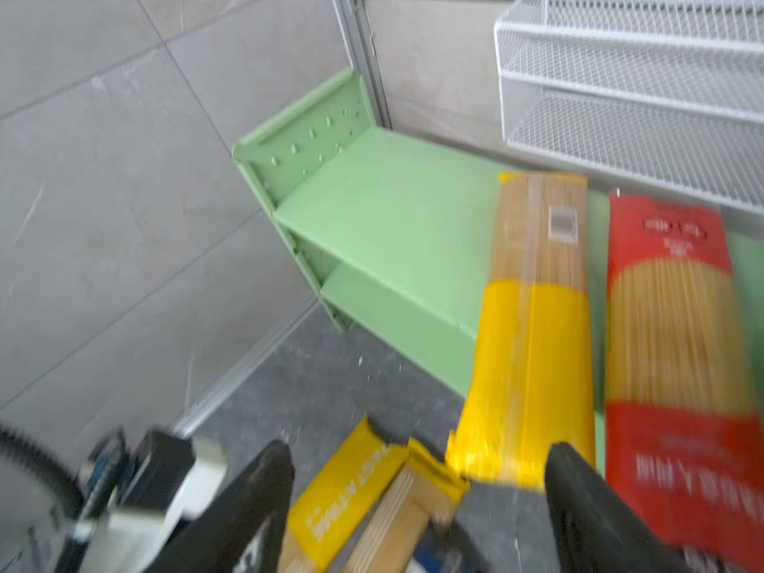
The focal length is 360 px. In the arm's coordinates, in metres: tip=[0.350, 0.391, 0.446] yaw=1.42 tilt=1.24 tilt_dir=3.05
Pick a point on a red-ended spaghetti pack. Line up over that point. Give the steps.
Red-ended spaghetti pack: at (675, 319)
Where the gripper would land: (461, 543)
Error right in the image: about 0.151 m
Error up in the image: about 0.110 m
Image right, in the arm's axes = (cos(yaw), sin(yaw)) = (cos(1.42), sin(1.42)) = (0.150, 0.989)
Image up, in the arm's axes = (-sin(yaw), cos(yaw)) = (-0.989, 0.150)
Move = error right * image right + error up * image up = 0.151 * (0.150, 0.989) + 0.110 * (-0.989, 0.150) = (-0.086, 0.166) m
Target = tip + move = (0.350, 0.391) + (-0.086, 0.166) = (0.264, 0.557) m
Length of the move = sqrt((-0.086)^2 + 0.166^2) = 0.187 m
Lined up already (within 0.02 m)? 0.187 >= 0.02, so no
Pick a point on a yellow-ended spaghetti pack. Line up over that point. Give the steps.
Yellow-ended spaghetti pack: at (539, 285)
Where the gripper would land: (461, 543)
Error right in the image: about 0.070 m
Error up in the image: about 0.148 m
Image right, in the arm's axes = (cos(yaw), sin(yaw)) = (cos(1.42), sin(1.42)) = (0.150, 0.989)
Image up, in the arm's axes = (-sin(yaw), cos(yaw)) = (-0.989, 0.150)
Move = error right * image right + error up * image up = 0.070 * (0.150, 0.989) + 0.148 * (-0.989, 0.150) = (-0.136, 0.091) m
Target = tip + move = (0.350, 0.391) + (-0.136, 0.091) = (0.214, 0.482) m
Length of the move = sqrt((-0.136)^2 + 0.091^2) = 0.164 m
Lined up already (within 0.02 m)? 0.164 >= 0.02, so no
